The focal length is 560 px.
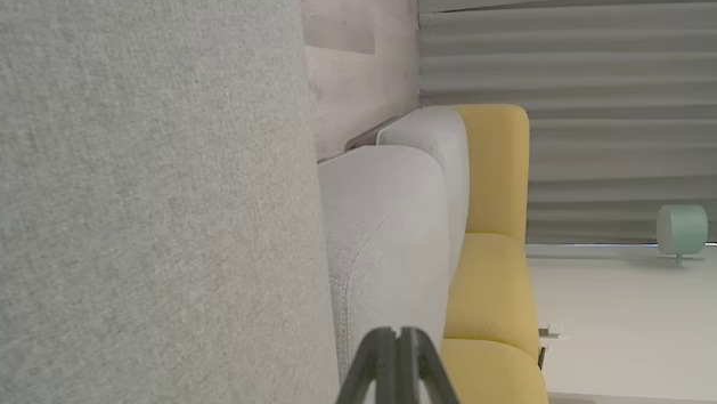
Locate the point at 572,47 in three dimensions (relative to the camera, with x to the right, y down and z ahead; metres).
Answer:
(1.257, -0.897, 3.379)

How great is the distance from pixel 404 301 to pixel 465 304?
1.185 meters

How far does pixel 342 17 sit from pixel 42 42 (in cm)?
177.4

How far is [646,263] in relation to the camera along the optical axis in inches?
125.65

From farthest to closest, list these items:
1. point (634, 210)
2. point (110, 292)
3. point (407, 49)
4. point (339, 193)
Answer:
1. point (634, 210)
2. point (407, 49)
3. point (339, 193)
4. point (110, 292)

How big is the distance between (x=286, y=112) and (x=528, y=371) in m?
1.435

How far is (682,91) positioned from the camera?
3299 mm

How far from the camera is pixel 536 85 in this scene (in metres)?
3.464

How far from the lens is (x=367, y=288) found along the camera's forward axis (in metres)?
0.659

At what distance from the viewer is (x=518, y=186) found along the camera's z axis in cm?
280.1

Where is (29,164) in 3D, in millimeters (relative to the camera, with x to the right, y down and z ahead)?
(-78, -8, 138)

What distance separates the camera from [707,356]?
6.790ft

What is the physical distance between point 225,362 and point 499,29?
3.511 meters

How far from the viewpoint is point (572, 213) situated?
3578mm

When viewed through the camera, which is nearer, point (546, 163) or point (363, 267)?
point (363, 267)

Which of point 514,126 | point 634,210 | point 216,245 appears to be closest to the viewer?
point 216,245

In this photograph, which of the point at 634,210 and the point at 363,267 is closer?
the point at 363,267

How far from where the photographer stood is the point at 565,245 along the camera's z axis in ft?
11.717

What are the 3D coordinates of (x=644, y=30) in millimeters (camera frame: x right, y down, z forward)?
(1638, -978, 3277)

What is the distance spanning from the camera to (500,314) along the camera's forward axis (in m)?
1.837

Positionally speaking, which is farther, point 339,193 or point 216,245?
point 339,193

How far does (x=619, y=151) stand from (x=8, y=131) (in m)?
3.720

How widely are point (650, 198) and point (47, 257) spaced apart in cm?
382.9
